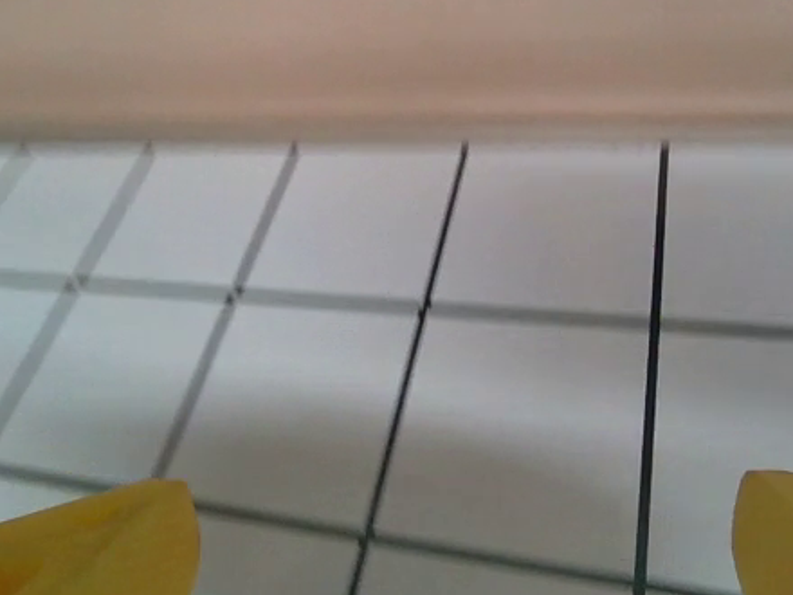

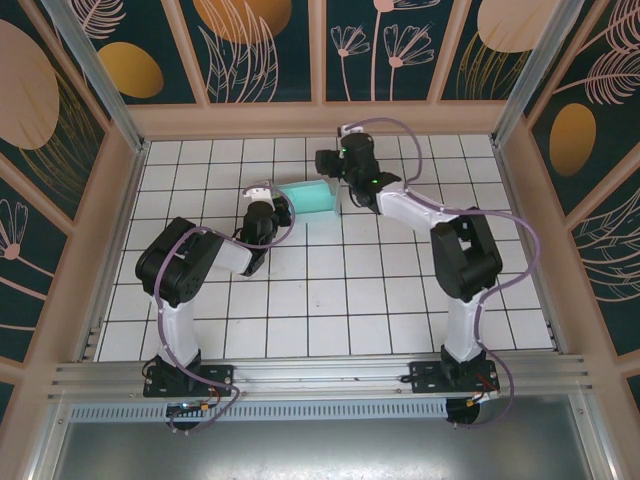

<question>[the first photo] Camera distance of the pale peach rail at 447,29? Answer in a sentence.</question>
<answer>The pale peach rail at 447,29 appears at a camera distance of 35.8 centimeters.</answer>
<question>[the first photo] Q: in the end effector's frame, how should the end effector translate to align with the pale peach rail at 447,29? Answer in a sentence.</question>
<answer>The sideways and vertical offset from the gripper's axis to the pale peach rail at 447,29 is 0.2 centimeters to the left and 1.2 centimeters up.</answer>
